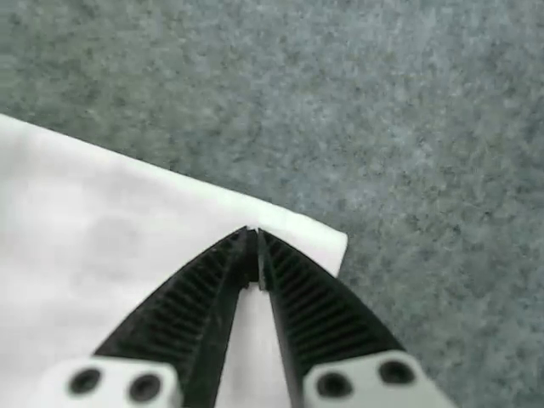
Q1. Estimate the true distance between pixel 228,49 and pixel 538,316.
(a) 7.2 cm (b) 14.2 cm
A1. (b)

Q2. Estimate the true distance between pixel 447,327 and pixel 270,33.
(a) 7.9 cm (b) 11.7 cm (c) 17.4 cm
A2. (b)

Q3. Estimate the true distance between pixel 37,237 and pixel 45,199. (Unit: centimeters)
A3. 1.3 cm

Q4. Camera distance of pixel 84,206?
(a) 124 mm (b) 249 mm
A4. (a)

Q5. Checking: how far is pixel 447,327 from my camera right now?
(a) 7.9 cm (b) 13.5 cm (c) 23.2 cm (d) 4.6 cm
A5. (b)

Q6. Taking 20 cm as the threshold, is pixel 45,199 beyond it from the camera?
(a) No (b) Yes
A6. (a)

